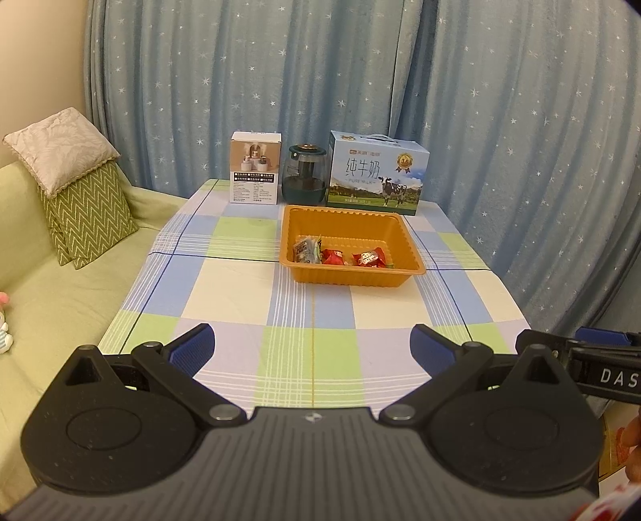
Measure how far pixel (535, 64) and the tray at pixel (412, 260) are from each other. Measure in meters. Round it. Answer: 0.85 meters
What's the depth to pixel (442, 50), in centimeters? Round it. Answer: 73 centimeters
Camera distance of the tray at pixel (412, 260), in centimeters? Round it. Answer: 58 centimeters
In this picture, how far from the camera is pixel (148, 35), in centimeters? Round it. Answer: 92 centimeters
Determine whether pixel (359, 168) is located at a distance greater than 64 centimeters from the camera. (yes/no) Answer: yes
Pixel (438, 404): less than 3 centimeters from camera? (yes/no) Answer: no
